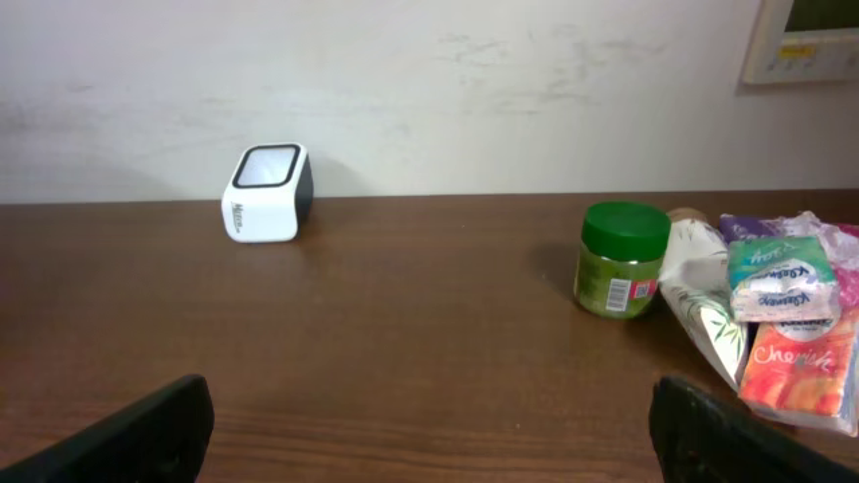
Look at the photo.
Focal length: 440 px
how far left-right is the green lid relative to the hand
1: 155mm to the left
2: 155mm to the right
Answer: 2
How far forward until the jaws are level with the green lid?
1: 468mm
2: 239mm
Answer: 2
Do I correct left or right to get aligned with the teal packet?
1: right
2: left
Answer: 1
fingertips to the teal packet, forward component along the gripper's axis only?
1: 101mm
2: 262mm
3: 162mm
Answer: 3
